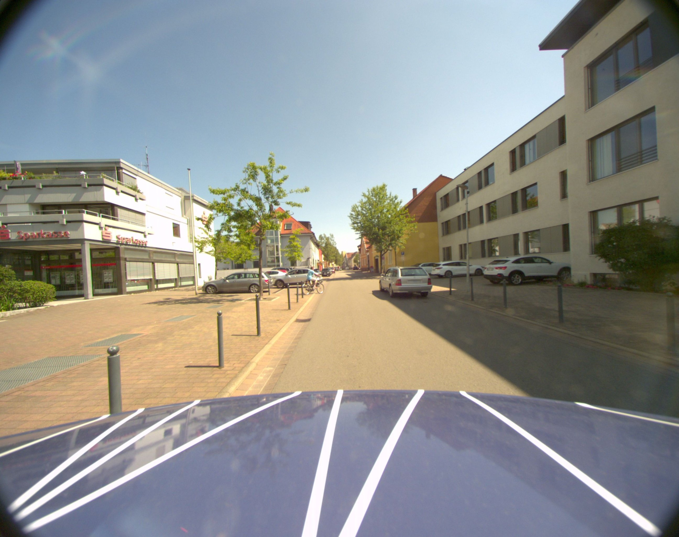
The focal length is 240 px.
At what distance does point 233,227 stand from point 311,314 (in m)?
7.59

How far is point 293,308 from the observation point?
1033cm

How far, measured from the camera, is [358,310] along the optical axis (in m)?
8.91

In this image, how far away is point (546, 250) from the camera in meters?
16.0

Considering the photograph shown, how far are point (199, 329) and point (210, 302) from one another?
22.0 feet

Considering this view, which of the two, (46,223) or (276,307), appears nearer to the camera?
(276,307)

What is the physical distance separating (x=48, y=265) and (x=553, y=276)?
99.9ft

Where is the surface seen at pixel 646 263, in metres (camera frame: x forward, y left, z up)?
(7.60, -9.76, 0.25)

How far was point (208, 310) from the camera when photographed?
33.3ft

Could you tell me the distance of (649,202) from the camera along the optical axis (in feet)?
29.1

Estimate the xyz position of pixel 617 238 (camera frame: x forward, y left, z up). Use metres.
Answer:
(8.11, -9.40, 1.11)

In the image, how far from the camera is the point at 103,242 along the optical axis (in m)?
14.6

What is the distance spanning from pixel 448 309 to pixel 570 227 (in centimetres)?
876

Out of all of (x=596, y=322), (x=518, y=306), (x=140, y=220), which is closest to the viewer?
(x=596, y=322)

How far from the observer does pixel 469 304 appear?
355 inches

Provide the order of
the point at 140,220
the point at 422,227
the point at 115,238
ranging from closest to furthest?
the point at 115,238
the point at 140,220
the point at 422,227

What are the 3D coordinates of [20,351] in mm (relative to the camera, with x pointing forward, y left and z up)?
(5327, 7151, -1795)

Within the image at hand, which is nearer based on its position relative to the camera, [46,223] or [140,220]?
[46,223]

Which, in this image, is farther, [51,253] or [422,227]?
[422,227]

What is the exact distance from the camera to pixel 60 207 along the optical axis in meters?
15.9

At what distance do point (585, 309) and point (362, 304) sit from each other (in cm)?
714

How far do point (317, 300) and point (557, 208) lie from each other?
16123mm

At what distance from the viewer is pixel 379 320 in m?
7.17
